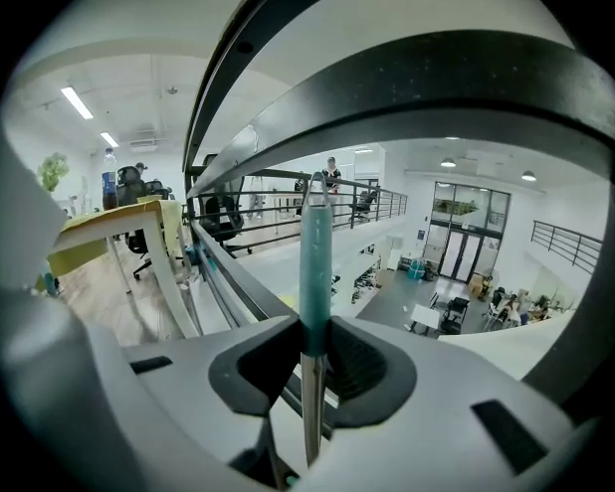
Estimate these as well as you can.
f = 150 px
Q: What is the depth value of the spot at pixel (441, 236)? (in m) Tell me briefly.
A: Approximately 5.23 m.
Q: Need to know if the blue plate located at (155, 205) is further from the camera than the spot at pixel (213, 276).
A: I don't see the blue plate anywhere in the frame.
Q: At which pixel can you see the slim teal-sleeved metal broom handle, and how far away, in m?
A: (315, 242), 0.09 m
